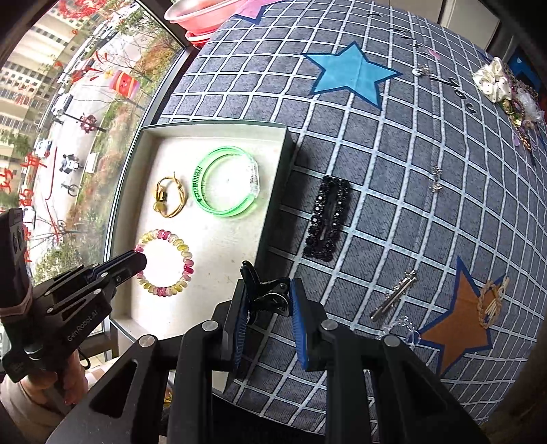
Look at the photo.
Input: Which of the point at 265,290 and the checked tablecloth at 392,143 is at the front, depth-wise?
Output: The point at 265,290.
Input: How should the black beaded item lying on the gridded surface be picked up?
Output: Gently, without pulling the beads apart.
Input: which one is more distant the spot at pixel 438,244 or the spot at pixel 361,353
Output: The spot at pixel 438,244.
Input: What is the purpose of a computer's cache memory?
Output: It stores frequently used data so that the processor can access it more quickly.
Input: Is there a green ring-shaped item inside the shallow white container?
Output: Yes, there is.
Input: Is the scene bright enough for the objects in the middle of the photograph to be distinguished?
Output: Yes, it is adequately lit.
